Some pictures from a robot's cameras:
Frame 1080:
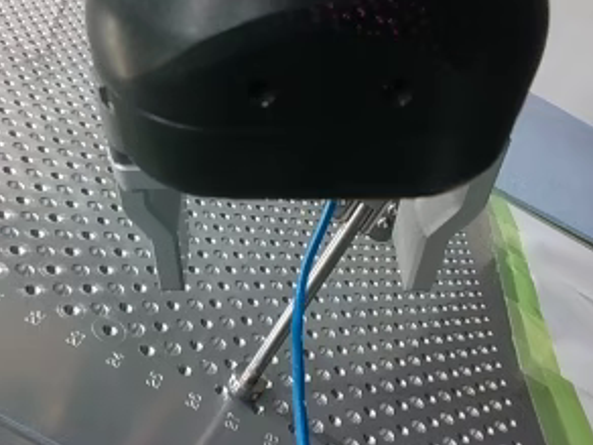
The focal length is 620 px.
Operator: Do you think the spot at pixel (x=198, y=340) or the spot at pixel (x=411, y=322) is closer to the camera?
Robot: The spot at pixel (x=198, y=340).
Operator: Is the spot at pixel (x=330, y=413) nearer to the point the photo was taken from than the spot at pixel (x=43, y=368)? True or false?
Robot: False.
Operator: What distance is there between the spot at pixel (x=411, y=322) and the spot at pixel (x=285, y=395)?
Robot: About 6.2 inches.
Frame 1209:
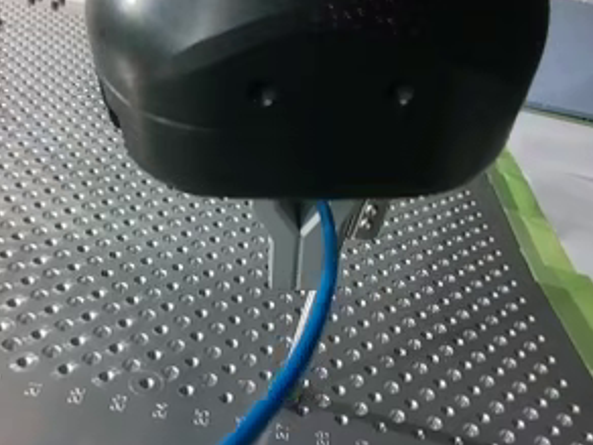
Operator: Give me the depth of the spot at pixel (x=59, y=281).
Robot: About 13.6 inches.
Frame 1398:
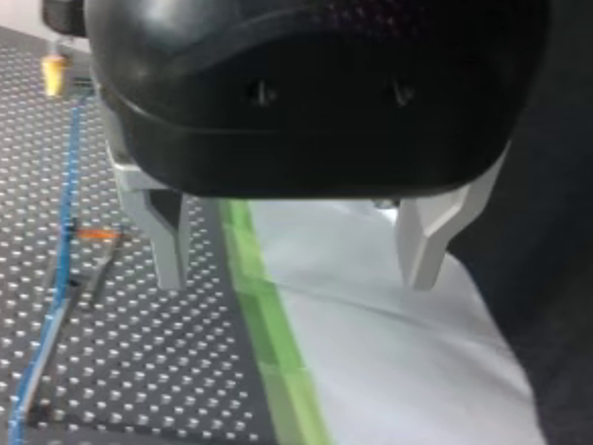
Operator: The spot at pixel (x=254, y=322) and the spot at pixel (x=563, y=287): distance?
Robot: About 15.7 inches.
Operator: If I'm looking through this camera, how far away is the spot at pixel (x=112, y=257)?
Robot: About 13.5 inches.
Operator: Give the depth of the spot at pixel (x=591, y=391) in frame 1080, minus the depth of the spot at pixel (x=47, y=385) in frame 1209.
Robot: 8.4 inches.
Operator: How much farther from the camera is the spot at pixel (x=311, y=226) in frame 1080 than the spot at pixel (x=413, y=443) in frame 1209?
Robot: 7.0 inches.
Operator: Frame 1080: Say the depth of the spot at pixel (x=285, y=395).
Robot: About 12.1 inches.
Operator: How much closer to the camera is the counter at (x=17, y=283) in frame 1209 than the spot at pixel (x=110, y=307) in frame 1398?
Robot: 7.0 inches.
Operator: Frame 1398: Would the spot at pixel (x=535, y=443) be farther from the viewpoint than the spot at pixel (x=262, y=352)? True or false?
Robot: True.
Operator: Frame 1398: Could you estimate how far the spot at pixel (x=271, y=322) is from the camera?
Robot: About 23.6 inches.
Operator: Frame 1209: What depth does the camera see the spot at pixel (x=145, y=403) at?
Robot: About 11.4 inches.
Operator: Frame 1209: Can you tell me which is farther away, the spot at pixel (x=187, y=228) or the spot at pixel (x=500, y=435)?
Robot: The spot at pixel (x=187, y=228).
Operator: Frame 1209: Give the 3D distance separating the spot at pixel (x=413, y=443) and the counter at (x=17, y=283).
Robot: About 9.0 inches.
